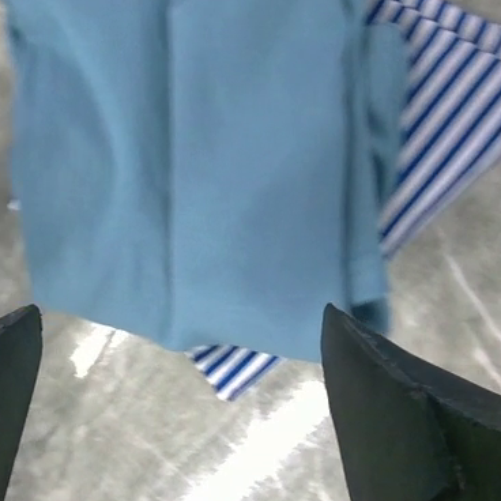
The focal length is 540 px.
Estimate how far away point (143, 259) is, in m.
0.256
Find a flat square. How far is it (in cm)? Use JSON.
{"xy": [187, 162], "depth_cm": 24.5}
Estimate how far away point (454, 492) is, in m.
0.071
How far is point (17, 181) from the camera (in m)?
0.262
